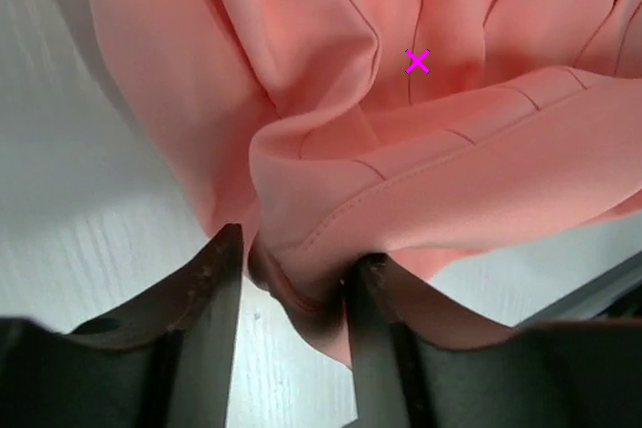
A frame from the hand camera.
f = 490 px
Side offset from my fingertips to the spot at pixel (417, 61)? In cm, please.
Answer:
right: 4.9
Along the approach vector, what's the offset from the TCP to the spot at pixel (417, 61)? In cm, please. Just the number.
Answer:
7.1
